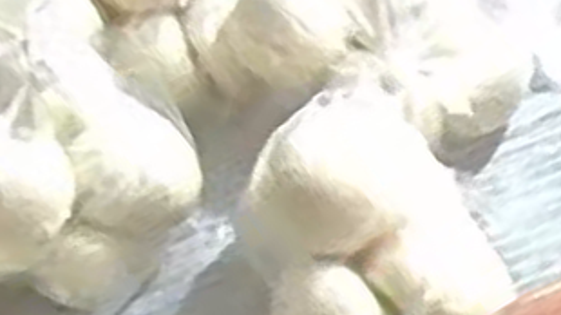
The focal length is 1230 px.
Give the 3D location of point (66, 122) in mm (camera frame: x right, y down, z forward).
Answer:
(-137, -23, 804)

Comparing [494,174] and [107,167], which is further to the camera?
[494,174]

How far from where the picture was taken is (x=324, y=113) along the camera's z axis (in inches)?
28.84

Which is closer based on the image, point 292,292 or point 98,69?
point 292,292

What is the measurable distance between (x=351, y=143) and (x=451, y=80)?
159 mm

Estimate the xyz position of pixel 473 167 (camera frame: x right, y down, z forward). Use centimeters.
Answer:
(14.1, 0.8, 89.0)

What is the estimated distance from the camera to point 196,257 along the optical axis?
862mm

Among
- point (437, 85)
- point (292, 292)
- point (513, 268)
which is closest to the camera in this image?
point (292, 292)

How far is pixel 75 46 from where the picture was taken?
85.7 centimetres

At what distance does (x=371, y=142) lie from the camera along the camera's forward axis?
0.751 meters

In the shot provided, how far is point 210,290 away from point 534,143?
25.7cm

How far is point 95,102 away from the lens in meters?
0.822

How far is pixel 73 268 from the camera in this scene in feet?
2.584

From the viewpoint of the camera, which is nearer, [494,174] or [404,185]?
[404,185]

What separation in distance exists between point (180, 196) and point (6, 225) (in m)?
0.110

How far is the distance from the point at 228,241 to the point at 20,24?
0.216m

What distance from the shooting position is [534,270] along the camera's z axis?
31.17 inches

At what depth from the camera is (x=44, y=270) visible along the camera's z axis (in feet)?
2.559

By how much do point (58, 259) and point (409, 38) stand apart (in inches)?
10.87

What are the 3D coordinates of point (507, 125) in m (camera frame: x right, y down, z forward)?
(0.167, -0.023, 0.896)

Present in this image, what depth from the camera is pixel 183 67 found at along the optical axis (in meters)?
0.912

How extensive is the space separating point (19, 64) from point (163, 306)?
0.607ft

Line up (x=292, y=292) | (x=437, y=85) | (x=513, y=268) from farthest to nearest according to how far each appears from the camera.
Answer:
(x=437, y=85), (x=513, y=268), (x=292, y=292)
